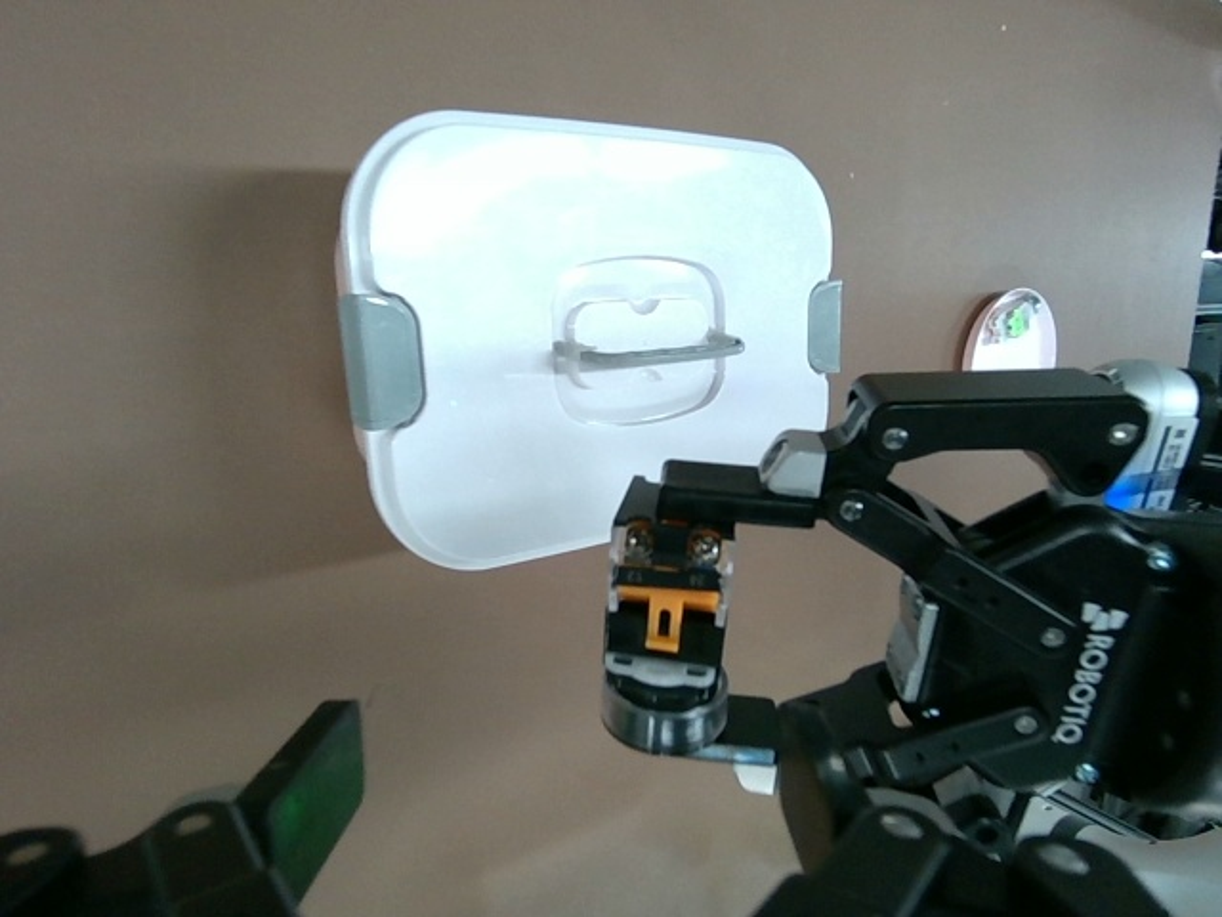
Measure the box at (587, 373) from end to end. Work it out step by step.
Actual size ≈ 23.7 cm
Endpoints: (587, 123), (587, 547)
Apparent size = 547 - 123 = 424 px
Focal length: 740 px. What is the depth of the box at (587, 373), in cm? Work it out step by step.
Distance from the camera = focal length × actual size / apparent size = 740 × 23.7 / 424 = 41.4 cm
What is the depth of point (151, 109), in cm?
41.1
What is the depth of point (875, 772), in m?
0.221
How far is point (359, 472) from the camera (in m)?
0.511
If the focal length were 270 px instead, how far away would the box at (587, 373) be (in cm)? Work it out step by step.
Distance from the camera = focal length × actual size / apparent size = 270 × 23.7 / 424 = 15.1 cm
